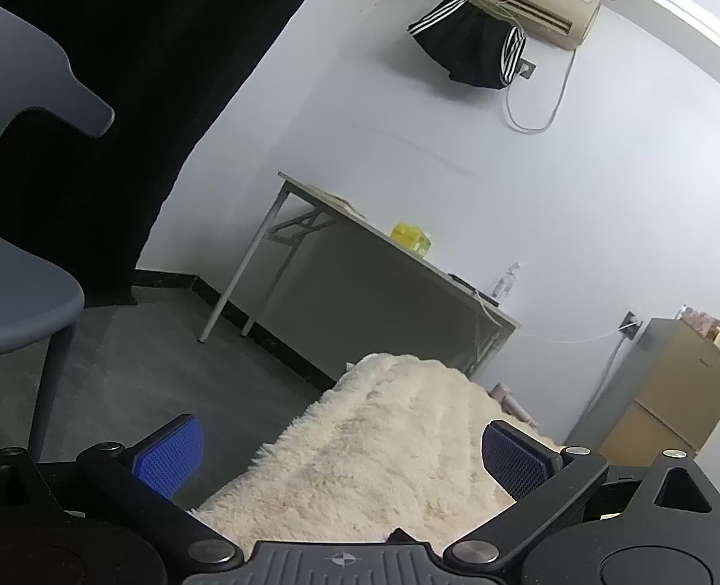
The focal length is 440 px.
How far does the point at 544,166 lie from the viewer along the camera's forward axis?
69.19 inches

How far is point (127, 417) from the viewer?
103.2cm

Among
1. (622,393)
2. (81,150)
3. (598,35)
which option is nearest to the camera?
(81,150)

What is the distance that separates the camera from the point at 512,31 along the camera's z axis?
1.67 m

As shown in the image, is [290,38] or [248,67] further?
[290,38]

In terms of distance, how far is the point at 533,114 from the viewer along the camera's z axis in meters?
1.77

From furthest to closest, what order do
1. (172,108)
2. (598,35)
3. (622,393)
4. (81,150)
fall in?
(598,35) > (622,393) > (172,108) > (81,150)

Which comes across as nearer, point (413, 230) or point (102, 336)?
point (102, 336)

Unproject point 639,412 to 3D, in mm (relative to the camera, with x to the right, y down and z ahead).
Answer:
(973, 397, 1282)

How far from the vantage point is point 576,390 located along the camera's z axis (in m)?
1.69

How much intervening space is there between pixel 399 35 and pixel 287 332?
1.54 metres

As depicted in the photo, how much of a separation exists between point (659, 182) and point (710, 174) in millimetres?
309

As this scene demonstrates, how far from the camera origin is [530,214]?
5.801 ft

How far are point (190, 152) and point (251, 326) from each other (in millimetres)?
886

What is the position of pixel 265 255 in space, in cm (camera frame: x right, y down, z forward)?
(-43.5, -17.5, 203.5)

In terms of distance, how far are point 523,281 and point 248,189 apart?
1.34 metres

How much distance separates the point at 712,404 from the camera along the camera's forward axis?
1.18m

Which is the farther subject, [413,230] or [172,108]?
[413,230]

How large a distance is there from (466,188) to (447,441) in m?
1.43

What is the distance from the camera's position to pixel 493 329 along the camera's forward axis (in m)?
1.50

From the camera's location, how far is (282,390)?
1739mm

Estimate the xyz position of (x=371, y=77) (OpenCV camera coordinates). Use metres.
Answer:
(0.064, -1.030, 1.968)

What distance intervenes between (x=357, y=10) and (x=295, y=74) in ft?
1.62
